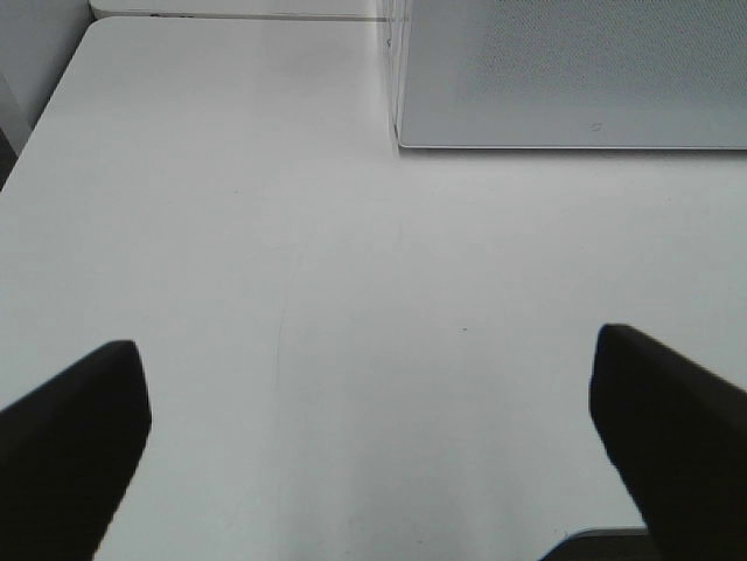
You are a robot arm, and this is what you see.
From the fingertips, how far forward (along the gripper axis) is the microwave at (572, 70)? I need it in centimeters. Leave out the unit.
39.3
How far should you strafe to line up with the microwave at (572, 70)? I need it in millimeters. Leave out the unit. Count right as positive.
170
